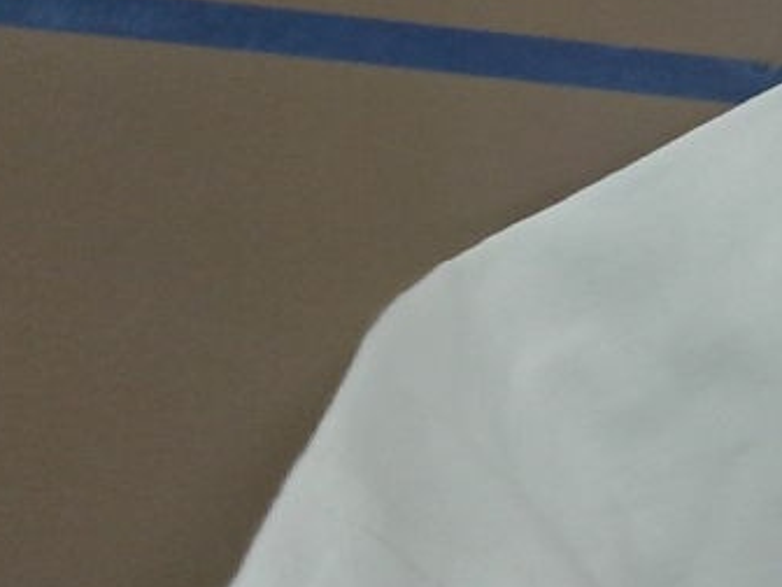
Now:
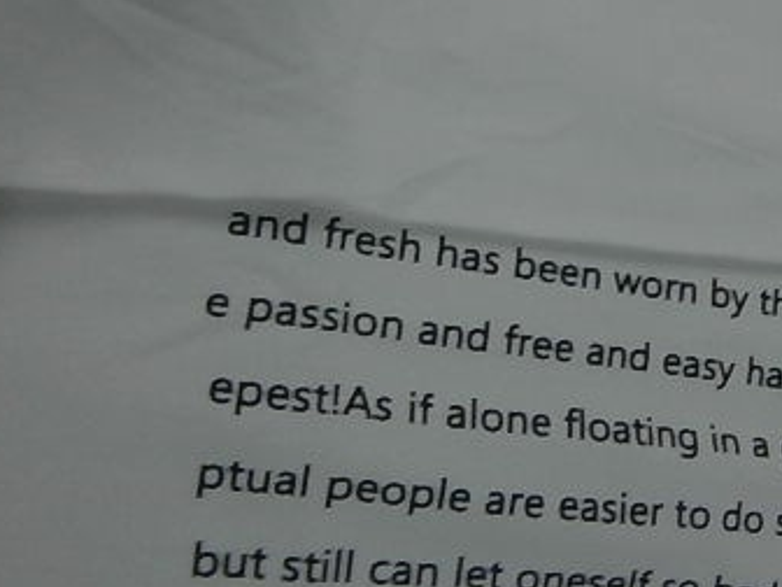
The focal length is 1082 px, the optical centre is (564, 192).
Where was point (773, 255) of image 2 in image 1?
out of view
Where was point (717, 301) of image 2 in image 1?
out of view
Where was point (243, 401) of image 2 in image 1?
out of view
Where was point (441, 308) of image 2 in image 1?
out of view
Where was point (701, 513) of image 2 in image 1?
out of view
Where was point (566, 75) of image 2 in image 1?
out of view
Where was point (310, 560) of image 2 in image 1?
out of view
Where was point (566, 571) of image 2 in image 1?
out of view
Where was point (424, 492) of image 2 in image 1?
out of view
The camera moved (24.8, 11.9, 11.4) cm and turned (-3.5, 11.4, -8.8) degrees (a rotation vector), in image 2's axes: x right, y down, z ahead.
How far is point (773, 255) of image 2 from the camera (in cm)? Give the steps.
Same point in image 1: out of view, so can't triangulate
Estimated depth: about 34.0 cm
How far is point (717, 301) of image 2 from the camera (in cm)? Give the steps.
Same point in image 1: out of view, so can't triangulate
Estimated depth: about 33.4 cm
